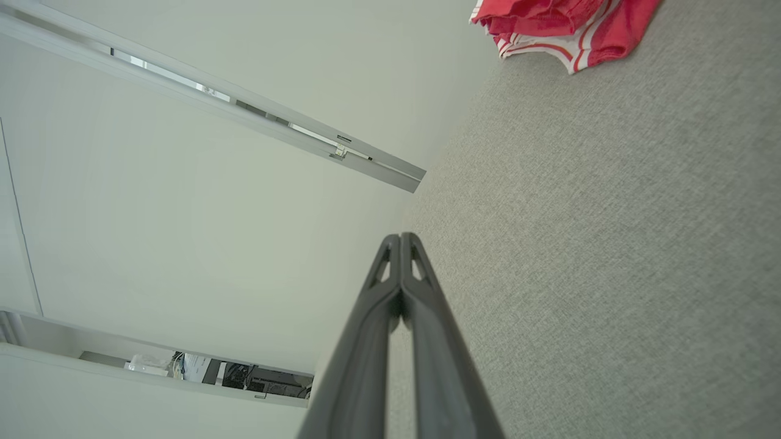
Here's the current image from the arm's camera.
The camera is 0.171 m above the floor.
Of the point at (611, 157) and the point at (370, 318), the point at (370, 318) is higher.
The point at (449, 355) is 0.130 m above the floor.
